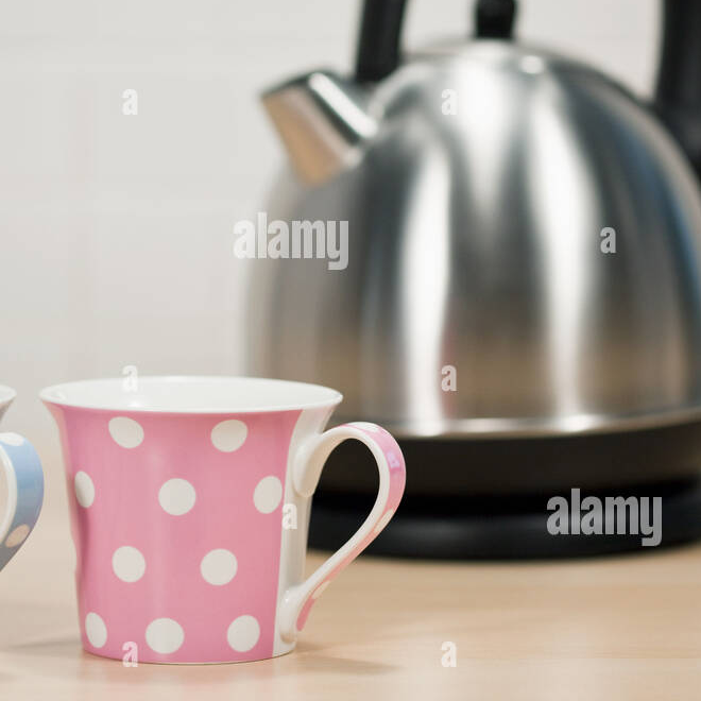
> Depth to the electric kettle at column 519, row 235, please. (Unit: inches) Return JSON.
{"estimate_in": 32.9}
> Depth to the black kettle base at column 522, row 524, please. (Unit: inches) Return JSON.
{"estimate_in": 32.8}
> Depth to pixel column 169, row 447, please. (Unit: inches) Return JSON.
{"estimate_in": 26.5}
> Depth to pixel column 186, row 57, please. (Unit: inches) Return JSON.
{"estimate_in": 48.3}
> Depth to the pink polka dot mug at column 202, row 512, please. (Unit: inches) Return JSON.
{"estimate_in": 26.6}
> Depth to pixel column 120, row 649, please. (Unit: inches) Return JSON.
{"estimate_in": 27.2}
